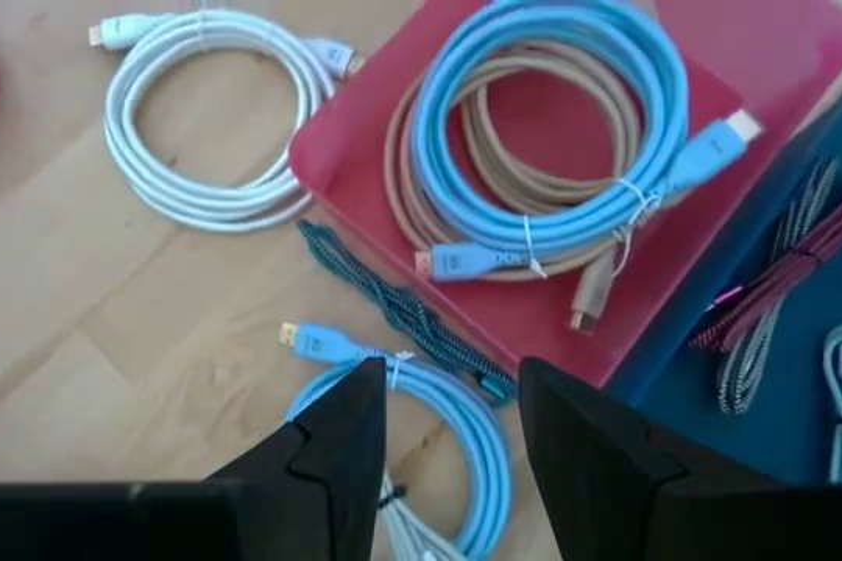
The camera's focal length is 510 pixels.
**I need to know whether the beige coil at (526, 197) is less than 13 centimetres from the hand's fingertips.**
No.

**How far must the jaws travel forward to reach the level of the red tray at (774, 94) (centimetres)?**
23.4 centimetres.

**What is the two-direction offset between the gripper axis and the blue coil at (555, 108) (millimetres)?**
Right by 86 millimetres, then up by 52 millimetres.

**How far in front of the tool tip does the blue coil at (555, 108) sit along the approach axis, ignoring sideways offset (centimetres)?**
24.3 centimetres.

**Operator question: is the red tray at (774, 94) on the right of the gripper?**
Yes.

